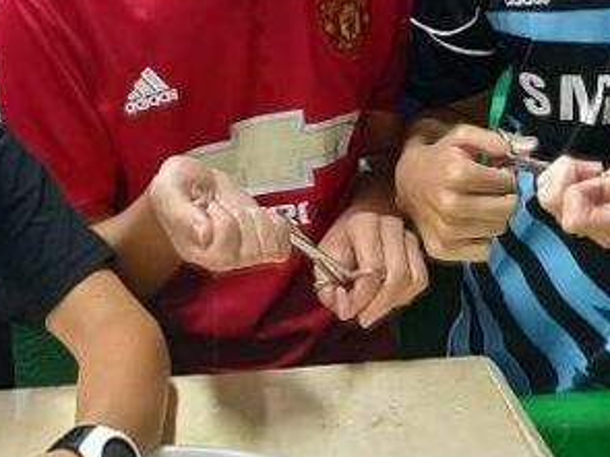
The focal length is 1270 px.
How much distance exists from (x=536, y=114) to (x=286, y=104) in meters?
0.25

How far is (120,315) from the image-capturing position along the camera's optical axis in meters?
1.03

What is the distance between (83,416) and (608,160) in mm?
567

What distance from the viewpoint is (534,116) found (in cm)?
125

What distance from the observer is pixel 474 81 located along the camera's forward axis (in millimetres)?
1308

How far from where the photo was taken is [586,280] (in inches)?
48.1

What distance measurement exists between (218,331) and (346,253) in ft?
0.71

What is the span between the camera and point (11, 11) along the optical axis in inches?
46.7

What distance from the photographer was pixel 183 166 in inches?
41.9

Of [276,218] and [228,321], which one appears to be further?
[228,321]

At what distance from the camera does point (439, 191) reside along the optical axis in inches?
42.1

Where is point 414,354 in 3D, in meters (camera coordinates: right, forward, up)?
(0.15, 1.79, -0.18)

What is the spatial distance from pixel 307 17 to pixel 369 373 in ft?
1.36

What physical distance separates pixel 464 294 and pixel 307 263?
0.21 metres

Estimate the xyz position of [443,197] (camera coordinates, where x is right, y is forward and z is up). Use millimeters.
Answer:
(116, 1064, 26)

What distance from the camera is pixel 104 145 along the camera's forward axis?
125 centimetres

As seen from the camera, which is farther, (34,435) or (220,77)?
(220,77)

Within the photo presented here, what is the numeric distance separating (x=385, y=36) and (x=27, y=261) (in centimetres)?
47

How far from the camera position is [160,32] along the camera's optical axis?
1.22 m

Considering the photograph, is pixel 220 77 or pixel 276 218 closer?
pixel 276 218

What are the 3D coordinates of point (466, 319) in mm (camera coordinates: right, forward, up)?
(177, 1401, -99)
